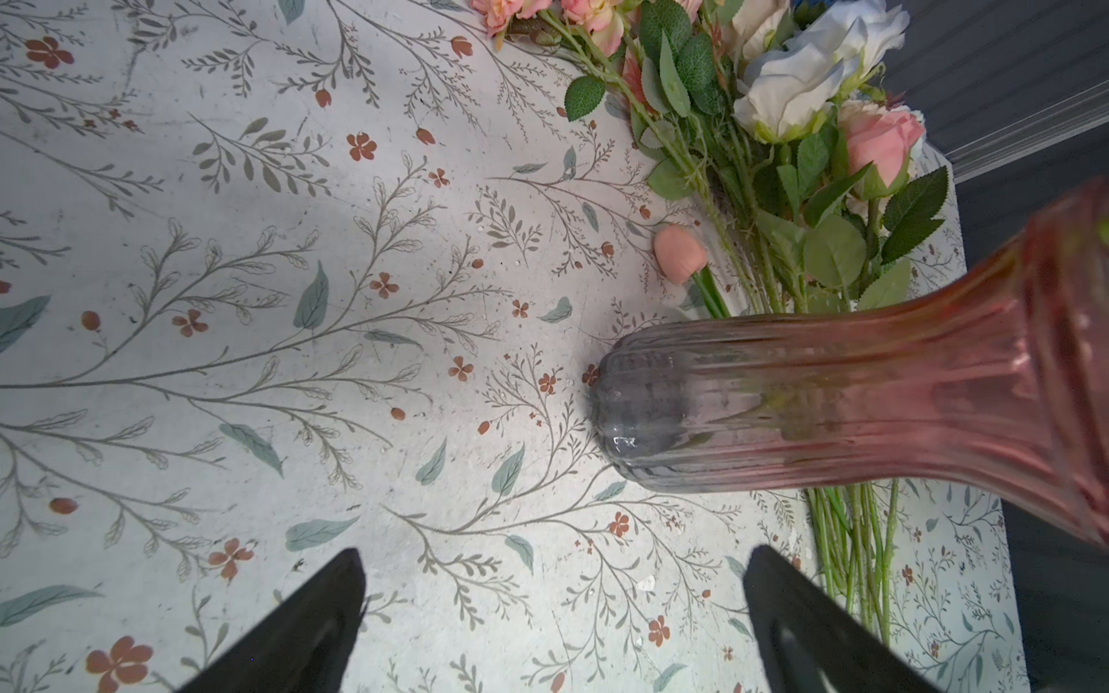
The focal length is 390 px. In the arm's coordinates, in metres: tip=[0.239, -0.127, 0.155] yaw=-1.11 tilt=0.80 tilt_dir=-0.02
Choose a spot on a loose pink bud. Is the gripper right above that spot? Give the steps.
Loose pink bud: at (677, 252)
Going straight down, the gripper lands at: (441, 497)
Error right in the picture ≈ 0.155 m
Error up in the picture ≈ 0.157 m
Picture right, in the arm's axes = (cos(yaw), sin(yaw)) = (cos(-1.11), sin(-1.11)) = (0.445, -0.896)
Picture up, in the arm's axes = (-sin(yaw), cos(yaw)) = (0.896, 0.445)
Move = error right · picture right + error up · picture up = 0.155 · (0.445, -0.896) + 0.157 · (0.896, 0.445) = (0.210, -0.069) m
Goal = tip + move = (0.239, -0.127) + (0.210, -0.069) = (0.449, -0.196) m
Length of the move = √(0.210² + (-0.069)²) = 0.221 m
Lined up (within 0.02 m)? 0.221 ≥ 0.02, so no
